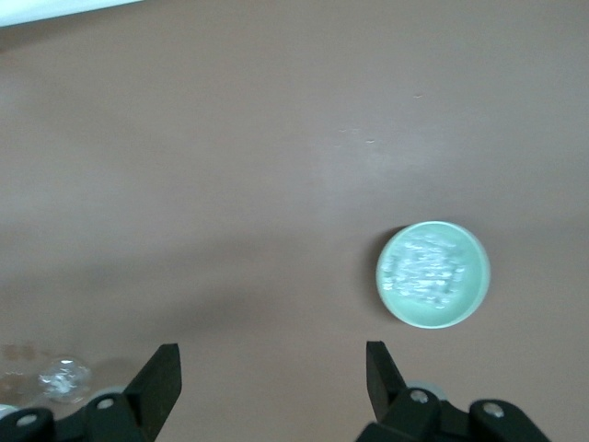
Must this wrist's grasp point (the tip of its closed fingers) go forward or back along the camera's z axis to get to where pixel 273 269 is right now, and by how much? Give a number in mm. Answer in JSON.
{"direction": "forward", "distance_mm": 330}

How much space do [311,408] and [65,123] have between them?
0.525m

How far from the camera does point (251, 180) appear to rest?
48.7cm

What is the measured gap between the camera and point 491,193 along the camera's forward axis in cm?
48.3

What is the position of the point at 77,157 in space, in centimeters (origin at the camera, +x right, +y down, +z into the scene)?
(-30.2, -9.0, 48.7)

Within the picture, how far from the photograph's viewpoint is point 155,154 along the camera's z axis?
48.6 centimetres

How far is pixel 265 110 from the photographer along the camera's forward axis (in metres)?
0.480

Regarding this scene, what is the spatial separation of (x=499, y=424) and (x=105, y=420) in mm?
106

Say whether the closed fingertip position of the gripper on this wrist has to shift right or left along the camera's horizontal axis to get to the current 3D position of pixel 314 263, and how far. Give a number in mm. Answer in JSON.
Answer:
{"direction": "right", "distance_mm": 35}

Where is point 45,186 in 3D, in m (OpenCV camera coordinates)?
(-0.349, -0.050, 0.490)

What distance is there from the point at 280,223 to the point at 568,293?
0.412m

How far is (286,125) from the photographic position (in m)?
0.481

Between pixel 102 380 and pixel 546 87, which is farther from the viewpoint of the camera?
pixel 102 380

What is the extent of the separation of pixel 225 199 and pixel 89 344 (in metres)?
0.286

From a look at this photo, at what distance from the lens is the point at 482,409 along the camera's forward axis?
9.9 centimetres

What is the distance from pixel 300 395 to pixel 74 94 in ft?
1.716

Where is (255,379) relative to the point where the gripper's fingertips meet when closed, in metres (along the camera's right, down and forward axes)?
(-0.048, 0.164, 0.340)

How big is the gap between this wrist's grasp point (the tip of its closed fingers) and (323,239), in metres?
0.332

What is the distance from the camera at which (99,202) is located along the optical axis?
0.491m

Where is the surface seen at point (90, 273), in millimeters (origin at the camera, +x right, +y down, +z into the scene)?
(-290, 72, 497)

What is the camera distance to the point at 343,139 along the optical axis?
1.579 ft

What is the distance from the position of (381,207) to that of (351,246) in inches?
2.64

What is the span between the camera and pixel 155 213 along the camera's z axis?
0.491 metres
